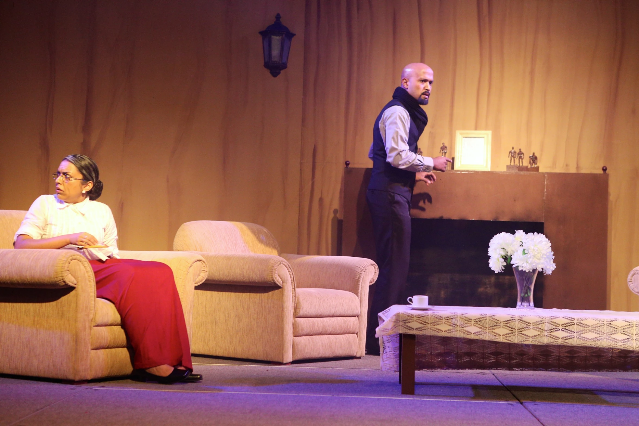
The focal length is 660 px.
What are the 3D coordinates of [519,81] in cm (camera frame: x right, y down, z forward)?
(154, -101, 504)

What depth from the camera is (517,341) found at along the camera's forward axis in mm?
2609

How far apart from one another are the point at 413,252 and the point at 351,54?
1.61 metres

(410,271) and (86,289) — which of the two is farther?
(410,271)

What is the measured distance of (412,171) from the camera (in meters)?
4.25

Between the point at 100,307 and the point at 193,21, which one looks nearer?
the point at 100,307

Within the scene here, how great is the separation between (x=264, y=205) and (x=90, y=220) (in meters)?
2.12

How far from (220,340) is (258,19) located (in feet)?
8.84

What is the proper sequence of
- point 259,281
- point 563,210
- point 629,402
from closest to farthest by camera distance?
point 629,402 → point 259,281 → point 563,210

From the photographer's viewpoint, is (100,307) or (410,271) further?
(410,271)

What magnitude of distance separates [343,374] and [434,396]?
2.14 ft

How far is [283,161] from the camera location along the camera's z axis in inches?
202

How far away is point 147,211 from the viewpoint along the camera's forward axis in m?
5.13

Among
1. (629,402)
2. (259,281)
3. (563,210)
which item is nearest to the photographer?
(629,402)

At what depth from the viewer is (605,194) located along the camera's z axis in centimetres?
463

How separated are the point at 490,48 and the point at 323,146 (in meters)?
1.49

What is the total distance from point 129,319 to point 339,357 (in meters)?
1.40

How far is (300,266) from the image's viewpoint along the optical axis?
13.5ft

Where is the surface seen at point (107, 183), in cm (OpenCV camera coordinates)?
(-166, -23, 513)

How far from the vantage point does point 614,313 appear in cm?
287

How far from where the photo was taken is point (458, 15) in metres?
5.07

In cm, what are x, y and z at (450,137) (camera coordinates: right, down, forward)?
(101, -58, 505)

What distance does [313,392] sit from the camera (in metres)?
2.66
